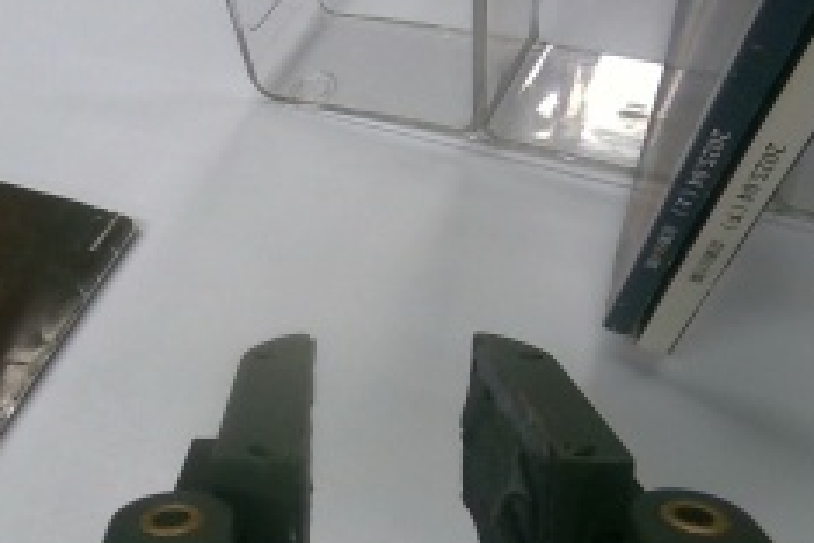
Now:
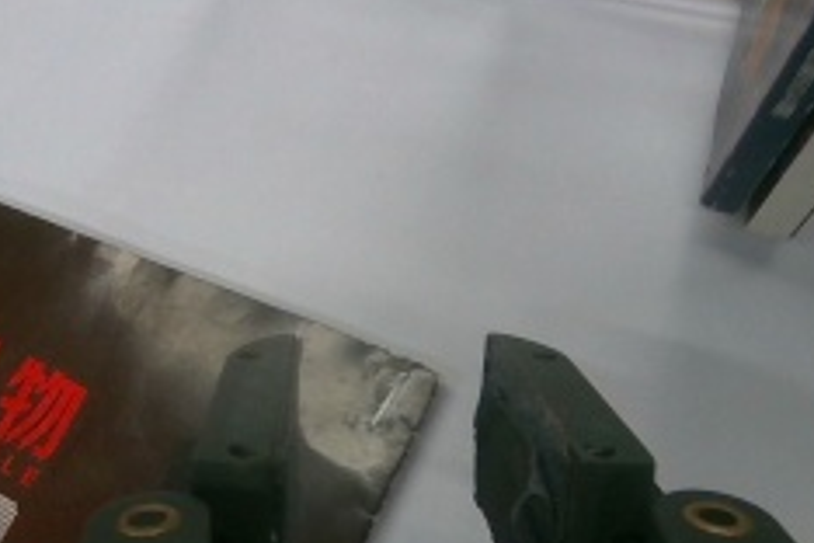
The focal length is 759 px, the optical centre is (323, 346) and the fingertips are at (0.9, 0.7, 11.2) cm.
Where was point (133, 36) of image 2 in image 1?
[154, 168]
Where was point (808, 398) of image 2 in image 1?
[685, 476]
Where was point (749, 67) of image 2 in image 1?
[635, 227]
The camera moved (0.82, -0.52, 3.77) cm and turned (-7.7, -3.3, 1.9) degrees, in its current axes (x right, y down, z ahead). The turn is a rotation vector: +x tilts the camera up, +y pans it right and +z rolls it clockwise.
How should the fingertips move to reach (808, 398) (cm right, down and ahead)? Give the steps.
Same point in image 1: (685, 476)
Lens distortion: small
With the camera's turn undone = (685, 476) rotated by (7.7, 3.3, -1.9) degrees = (738, 362)
Disparity in x = 738 − 808 = -70 px
Pixels from centre = 738 − 323 = 415 px
Depth = (focal length × move right − pixels from centre × move ahead) / disparity = (759 × 0.82 − 415 × 3.77) / (-70) = (622.38 − 1564.55) / (-70) = -942.17 / (-70) = 13.5 cm
Right of the camera = (x − centre x) × depth / focal length = (808 − 323) × 13.5 / 759 = 8.6 cm
Down from the camera = (y − centre y) × depth / focal length = (398 − 346) × 13.5 / 759 = 0.9 cm
From the fingertips = (right, down, depth) − fingertips = (8.6, 0.9, 13.5) − (0.9, 0.7, 11.2) = (7.7, 0.2, 2.3) cm
Between the fingers? no
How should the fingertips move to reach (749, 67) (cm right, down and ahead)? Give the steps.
Same point in image 1: (635, 227)
Lens distortion: small
With the camera's turn undone = (635, 227) rotated by (7.7, 3.3, -1.9) degrees = (692, 103)
Disparity in x = 692 − 749 = -57 px
Pixels from centre = 692 − 323 = 369 px
Depth = (focal length × move right − pixels from centre × move ahead) / disparity = (759 × 0.82 − 369 × 3.77) / (-57) = (622.38 − 1391.13) / (-57) = -768.75 / (-57) = 13.5 cm
Right of the camera = (x − centre x) × depth / focal length = (749 − 323) × 13.5 / 759 = 7.6 cm
Down from the camera = (y − centre y) × depth / focal length = (67 − 346) × 13.5 / 759 = -5.0 cm
From the fingertips = (right, down, depth) − fingertips = (7.6, -5.0, 13.5) − (0.9, 0.7, 11.2) = (6.7, -5.7, 2.3) cm
Between the fingers? no
